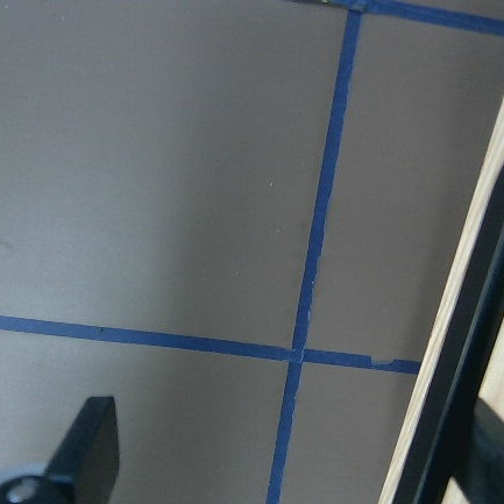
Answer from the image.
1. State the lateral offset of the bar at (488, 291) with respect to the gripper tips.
0.045 m to the right
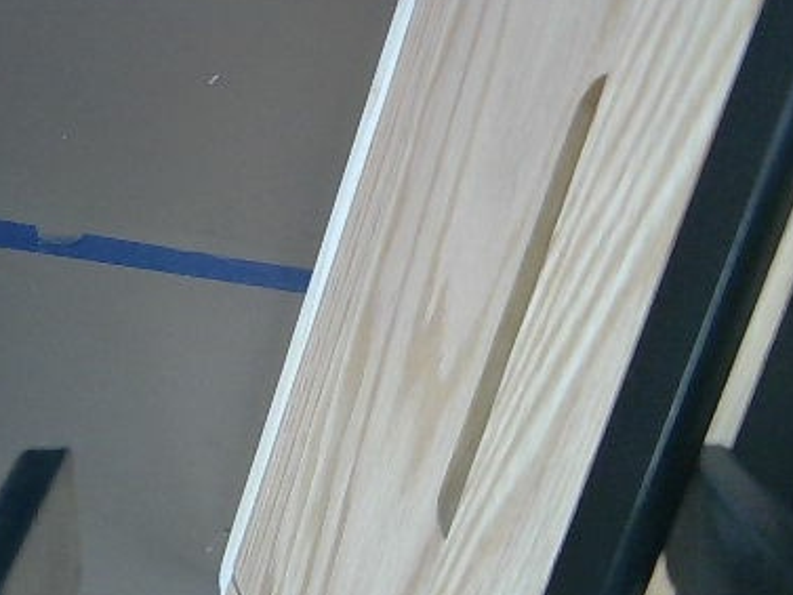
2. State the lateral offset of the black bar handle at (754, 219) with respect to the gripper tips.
0.047 m to the right
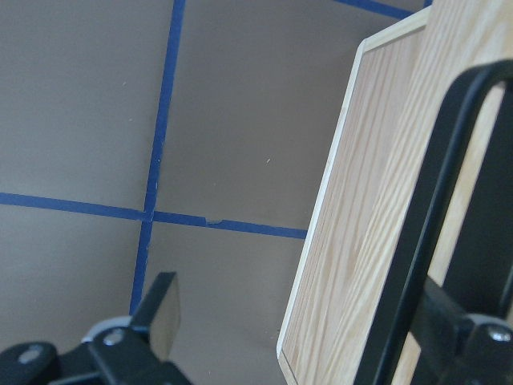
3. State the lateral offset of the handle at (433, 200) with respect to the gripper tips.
0.044 m to the right
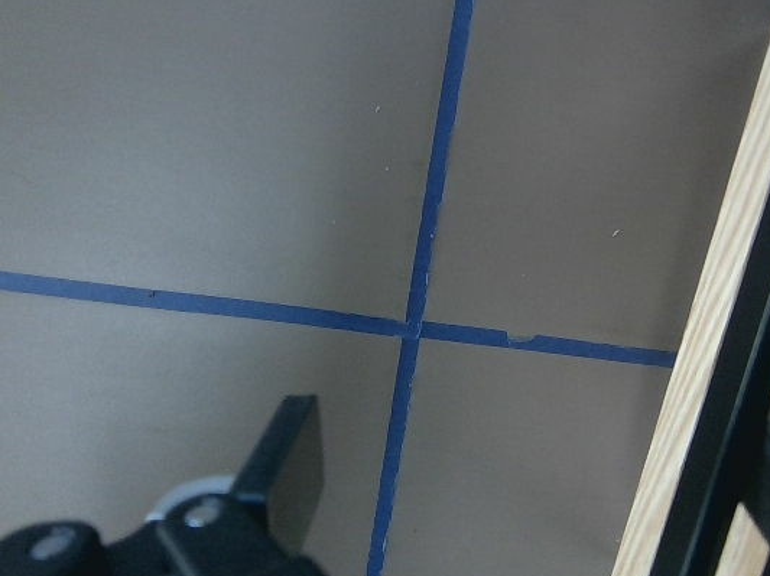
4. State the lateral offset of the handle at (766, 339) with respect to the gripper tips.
0.042 m to the right
